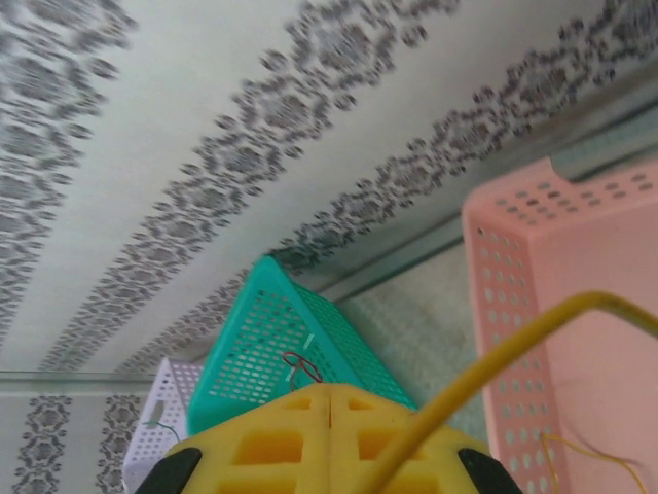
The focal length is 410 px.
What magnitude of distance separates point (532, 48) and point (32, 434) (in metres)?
0.970

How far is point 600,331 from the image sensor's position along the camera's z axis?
27.6 cm

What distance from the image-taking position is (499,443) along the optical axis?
23.9 cm

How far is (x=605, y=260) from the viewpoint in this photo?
0.283 metres

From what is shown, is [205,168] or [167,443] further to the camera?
[167,443]

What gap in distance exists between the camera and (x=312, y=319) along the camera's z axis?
1.179 ft

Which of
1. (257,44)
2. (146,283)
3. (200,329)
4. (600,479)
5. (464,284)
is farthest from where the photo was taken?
(200,329)

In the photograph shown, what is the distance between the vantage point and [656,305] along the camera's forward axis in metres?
0.257

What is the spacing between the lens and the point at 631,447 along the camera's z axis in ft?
0.826

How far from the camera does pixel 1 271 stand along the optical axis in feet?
1.376

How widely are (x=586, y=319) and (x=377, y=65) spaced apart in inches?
8.91

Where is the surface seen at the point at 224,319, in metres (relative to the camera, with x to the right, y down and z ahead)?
(-0.163, 0.106, 0.632)

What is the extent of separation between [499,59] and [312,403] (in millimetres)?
255

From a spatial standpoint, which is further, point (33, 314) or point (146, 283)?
point (33, 314)

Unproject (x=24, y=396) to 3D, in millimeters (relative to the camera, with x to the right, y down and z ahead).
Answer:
(-585, 278, 767)

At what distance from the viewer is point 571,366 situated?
0.286 m

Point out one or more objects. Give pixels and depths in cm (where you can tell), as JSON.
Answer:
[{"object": "yellow cable", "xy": [483, 376]}, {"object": "pink basket", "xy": [514, 268], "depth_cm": 30.1}]

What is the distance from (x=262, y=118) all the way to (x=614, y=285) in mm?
267
